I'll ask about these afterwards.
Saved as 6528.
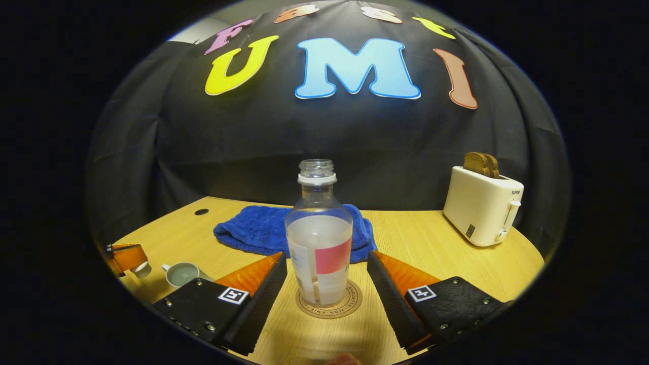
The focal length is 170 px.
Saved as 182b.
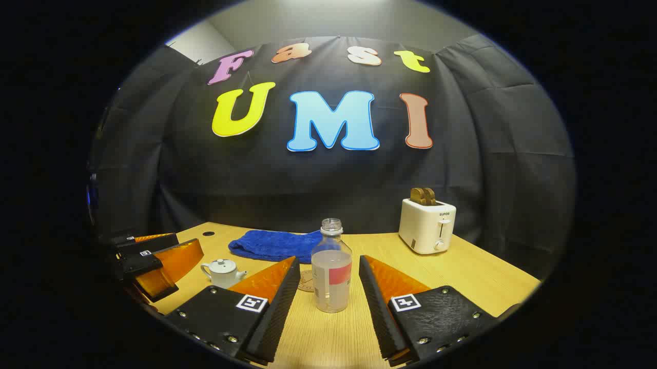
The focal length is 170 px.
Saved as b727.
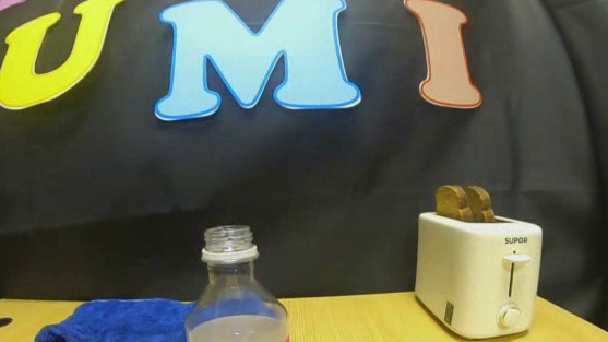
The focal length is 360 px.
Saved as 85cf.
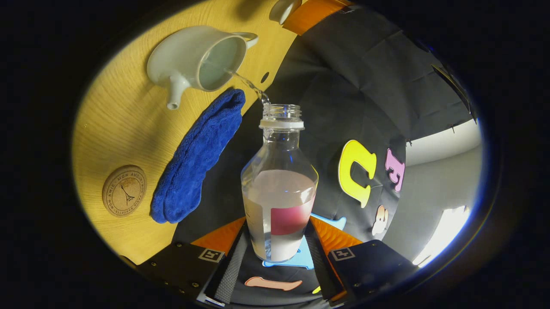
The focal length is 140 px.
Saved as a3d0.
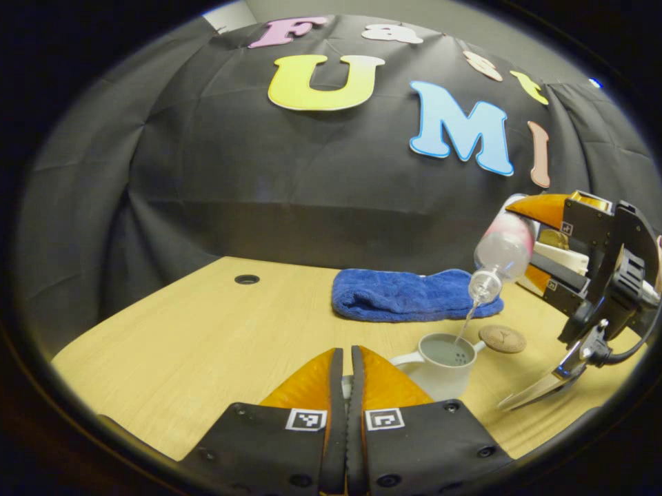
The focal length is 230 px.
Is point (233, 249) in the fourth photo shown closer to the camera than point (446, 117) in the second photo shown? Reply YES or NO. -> YES
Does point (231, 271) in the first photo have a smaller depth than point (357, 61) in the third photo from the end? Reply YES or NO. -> YES
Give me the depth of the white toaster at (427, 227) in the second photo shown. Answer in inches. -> 14.5 inches
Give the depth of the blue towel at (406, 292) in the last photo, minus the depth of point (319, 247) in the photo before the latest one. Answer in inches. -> 12.5 inches
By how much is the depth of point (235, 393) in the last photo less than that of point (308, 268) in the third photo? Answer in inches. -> 16.9 inches
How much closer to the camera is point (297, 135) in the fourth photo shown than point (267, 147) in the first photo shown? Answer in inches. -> 15.2 inches
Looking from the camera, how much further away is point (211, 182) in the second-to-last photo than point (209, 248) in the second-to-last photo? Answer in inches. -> 14.3 inches
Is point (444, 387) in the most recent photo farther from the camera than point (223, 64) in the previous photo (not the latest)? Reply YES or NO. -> YES
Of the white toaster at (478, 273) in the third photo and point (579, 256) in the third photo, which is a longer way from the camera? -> point (579, 256) in the third photo
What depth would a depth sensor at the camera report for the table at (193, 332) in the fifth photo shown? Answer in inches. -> 9.9 inches
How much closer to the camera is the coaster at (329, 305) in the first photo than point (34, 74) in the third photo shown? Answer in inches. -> 16.8 inches
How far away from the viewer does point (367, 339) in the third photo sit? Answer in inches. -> 15.4 inches
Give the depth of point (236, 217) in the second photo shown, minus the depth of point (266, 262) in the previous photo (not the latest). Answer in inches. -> 21.6 inches
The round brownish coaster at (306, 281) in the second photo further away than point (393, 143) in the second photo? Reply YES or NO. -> NO
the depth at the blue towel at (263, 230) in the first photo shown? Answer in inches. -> 11.7 inches
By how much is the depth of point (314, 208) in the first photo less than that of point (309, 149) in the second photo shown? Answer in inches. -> 19.7 inches
